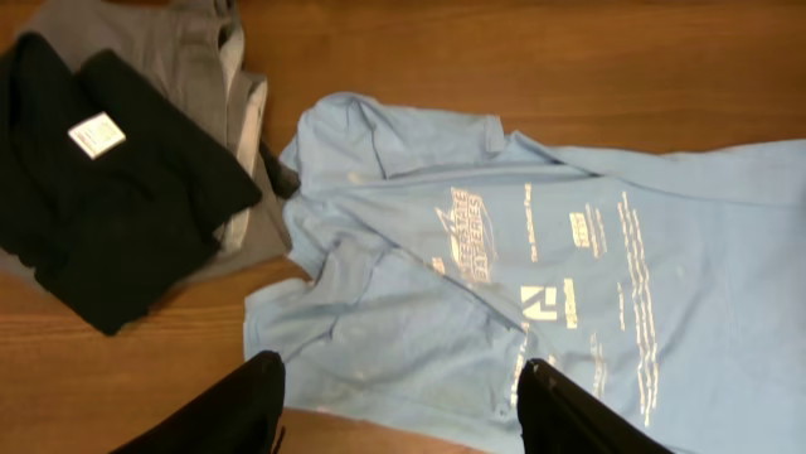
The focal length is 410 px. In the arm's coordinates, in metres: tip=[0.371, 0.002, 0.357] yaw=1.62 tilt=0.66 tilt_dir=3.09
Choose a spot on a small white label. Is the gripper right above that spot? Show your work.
Small white label: at (96, 133)
Where the gripper would land: (377, 322)
Gap right in the image ≈ -0.252 m
Gap up in the image ≈ 0.164 m
Image right, in the arm's axes = (cos(yaw), sin(yaw)) = (cos(1.62), sin(1.62)) = (-0.049, 0.999)
Image up, in the arm's axes = (-sin(yaw), cos(yaw)) = (-0.999, -0.049)
Move = gap right × image right + gap up × image up = -0.252 × (-0.049, 0.999) + 0.164 × (-0.999, -0.049) = (-0.151, -0.260) m
Goal = tip + move = (0.371, 0.002) + (-0.151, -0.260) = (0.220, -0.258) m
Length of the move = √((-0.151)² + (-0.260)²) = 0.301 m
Lined up (within 0.02 m)? 0.301 ≥ 0.02, so no
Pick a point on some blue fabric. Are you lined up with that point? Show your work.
Blue fabric: at (499, 250)
Where the gripper would land: (377, 322)
Gap right in the image ≈ 0.139 m
Gap up in the image ≈ 0.082 m
Image right, in the arm's axes = (cos(yaw), sin(yaw)) = (cos(1.62), sin(1.62)) = (-0.049, 0.999)
Image up, in the arm's axes = (-sin(yaw), cos(yaw)) = (-0.999, -0.049)
Move = gap right × image right + gap up × image up = 0.139 × (-0.049, 0.999) + 0.082 × (-0.999, -0.049) = (-0.089, 0.135) m
Goal = tip + move = (0.371, 0.002) + (-0.089, 0.135) = (0.282, 0.137) m
Length of the move = √((-0.089)² + 0.135²) = 0.162 m
Lined up (within 0.02 m)? 0.162 ≥ 0.02, so no
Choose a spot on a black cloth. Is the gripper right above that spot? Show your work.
Black cloth: at (110, 220)
Where the gripper would land: (377, 322)
Gap right in the image ≈ -0.239 m
Gap up in the image ≈ 0.089 m
Image right, in the arm's axes = (cos(yaw), sin(yaw)) = (cos(1.62), sin(1.62)) = (-0.049, 0.999)
Image up, in the arm's axes = (-sin(yaw), cos(yaw)) = (-0.999, -0.049)
Move = gap right × image right + gap up × image up = -0.239 × (-0.049, 0.999) + 0.089 × (-0.999, -0.049) = (-0.077, -0.243) m
Goal = tip + move = (0.371, 0.002) + (-0.077, -0.243) = (0.294, -0.241) m
Length of the move = √((-0.077)² + (-0.243)²) = 0.255 m
Lined up (within 0.02 m)? 0.255 ≥ 0.02, so no
